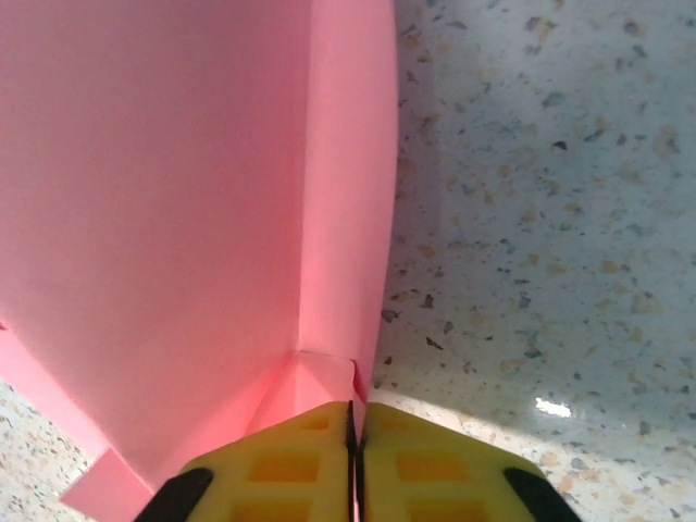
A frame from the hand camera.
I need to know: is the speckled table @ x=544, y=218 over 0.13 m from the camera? Nope
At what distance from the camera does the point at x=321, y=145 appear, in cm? 9.3 cm
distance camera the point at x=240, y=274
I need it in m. 0.096 m
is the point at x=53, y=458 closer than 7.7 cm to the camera Nope
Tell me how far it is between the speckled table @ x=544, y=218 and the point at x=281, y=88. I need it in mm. 59 mm
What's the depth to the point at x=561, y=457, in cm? 9.4 cm
